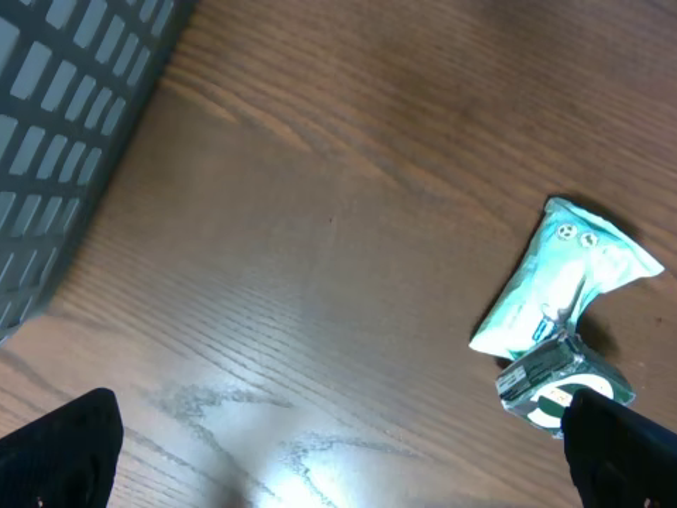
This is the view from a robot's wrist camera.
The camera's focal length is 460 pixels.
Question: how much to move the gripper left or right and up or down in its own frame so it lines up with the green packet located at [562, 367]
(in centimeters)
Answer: Right by 14.3 cm; down by 11.9 cm.

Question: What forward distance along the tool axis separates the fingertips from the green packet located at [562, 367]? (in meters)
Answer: Approximately 0.158 m.

